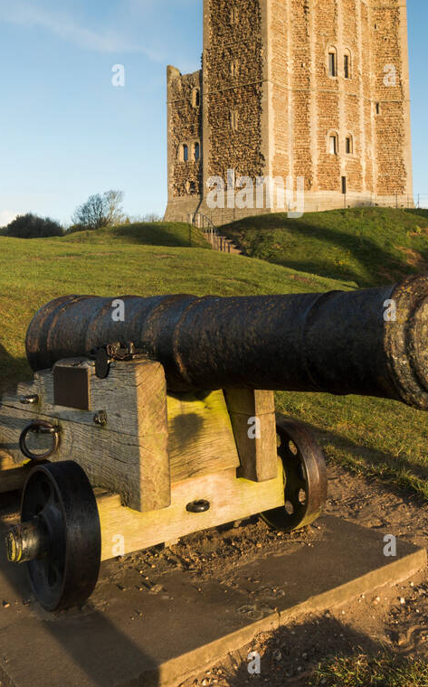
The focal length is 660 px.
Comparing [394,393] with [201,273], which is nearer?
[394,393]

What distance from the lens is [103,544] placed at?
139 inches

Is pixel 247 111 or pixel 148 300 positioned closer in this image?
pixel 148 300

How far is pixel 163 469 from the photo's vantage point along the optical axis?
11.8 ft

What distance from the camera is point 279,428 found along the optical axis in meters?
4.29

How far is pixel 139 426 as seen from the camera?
3.43 m

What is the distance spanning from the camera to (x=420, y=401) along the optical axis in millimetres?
2361

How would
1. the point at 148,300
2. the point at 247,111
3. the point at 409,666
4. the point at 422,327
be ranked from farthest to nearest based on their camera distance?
the point at 247,111 → the point at 148,300 → the point at 409,666 → the point at 422,327

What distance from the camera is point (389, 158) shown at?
3965 centimetres

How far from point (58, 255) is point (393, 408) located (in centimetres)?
1344

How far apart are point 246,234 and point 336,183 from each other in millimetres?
10228

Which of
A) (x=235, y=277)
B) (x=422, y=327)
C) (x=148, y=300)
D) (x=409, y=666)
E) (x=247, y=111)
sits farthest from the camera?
(x=247, y=111)

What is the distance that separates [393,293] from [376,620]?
2134 millimetres

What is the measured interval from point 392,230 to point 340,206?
34.4 ft

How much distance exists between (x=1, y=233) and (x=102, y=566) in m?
37.8

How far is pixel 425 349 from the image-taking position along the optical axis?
2.25 metres

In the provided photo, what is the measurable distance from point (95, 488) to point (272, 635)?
1.17 m

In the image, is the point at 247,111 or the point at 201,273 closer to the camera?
the point at 201,273

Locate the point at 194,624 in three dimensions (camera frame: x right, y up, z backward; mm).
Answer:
(-83, -1334, -3486)

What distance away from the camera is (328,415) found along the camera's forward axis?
758 centimetres

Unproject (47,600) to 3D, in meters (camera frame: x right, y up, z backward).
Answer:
(-0.82, -1.25, -3.60)

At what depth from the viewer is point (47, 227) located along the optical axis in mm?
39987

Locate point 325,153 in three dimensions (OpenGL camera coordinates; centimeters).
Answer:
(634, 1084, -3643)
